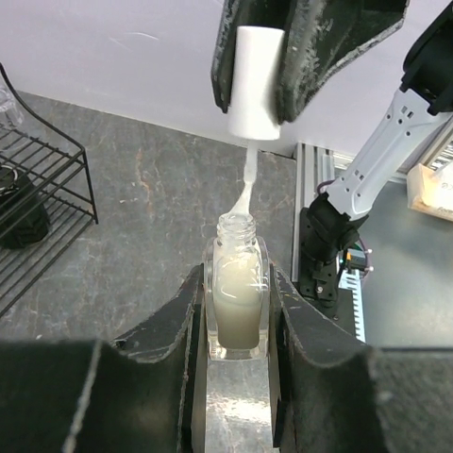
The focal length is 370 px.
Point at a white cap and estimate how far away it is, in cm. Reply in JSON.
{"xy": [253, 118], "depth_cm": 10.8}
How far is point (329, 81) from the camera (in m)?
0.762
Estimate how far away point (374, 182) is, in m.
0.514
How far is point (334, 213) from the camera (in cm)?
57.2
